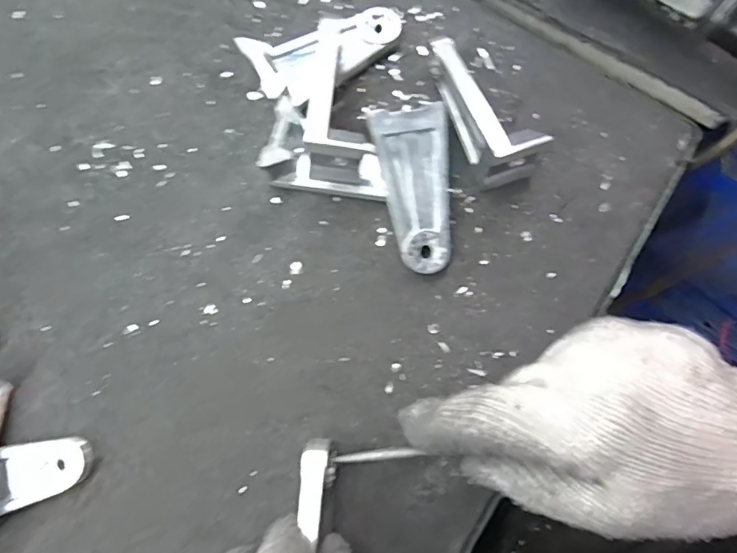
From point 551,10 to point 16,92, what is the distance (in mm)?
339

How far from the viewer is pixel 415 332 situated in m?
0.292

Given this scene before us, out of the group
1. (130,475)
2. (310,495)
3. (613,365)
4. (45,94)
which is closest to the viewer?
(613,365)

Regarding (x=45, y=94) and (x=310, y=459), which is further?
(x=45, y=94)

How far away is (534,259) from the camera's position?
0.299 metres

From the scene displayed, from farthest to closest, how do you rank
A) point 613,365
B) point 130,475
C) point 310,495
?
point 130,475 → point 310,495 → point 613,365

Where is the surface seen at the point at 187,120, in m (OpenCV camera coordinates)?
(-0.111, -0.096, 0.308)

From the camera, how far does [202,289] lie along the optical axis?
294mm

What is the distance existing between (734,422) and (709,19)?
0.744ft

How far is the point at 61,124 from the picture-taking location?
30.8 centimetres

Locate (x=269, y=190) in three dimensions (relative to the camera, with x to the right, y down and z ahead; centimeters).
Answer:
(-5.9, -5.2, 30.3)

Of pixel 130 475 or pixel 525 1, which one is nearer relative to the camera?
pixel 130 475

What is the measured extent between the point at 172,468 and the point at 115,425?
1.56 inches

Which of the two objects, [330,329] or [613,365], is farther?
[330,329]

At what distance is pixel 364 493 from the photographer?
28.1 centimetres

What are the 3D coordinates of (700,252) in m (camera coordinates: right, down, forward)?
(0.437, -0.033, 0.671)

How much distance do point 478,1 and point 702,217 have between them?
460 mm

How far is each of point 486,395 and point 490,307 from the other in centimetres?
8.2

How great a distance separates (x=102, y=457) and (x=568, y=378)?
9.48 inches

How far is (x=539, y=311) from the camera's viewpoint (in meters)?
0.295

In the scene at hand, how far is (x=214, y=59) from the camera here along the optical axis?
0.314 meters

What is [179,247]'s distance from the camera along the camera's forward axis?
297 millimetres

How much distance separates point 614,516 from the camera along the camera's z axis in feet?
0.664
